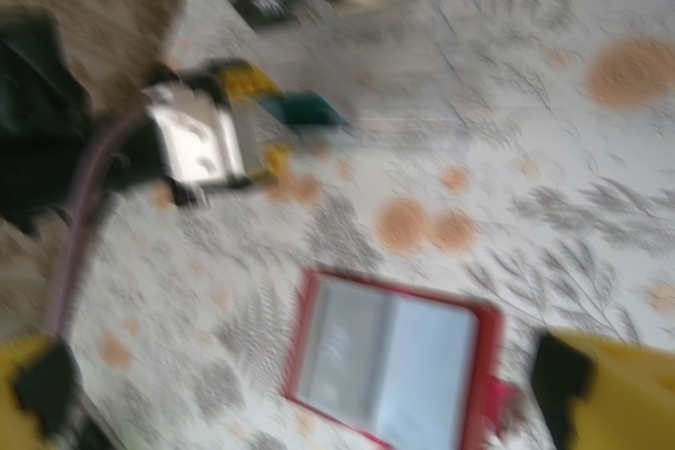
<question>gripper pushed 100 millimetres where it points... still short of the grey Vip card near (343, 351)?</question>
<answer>yep</answer>
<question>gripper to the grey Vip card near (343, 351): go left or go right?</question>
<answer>Right, as far as I can tell.</answer>
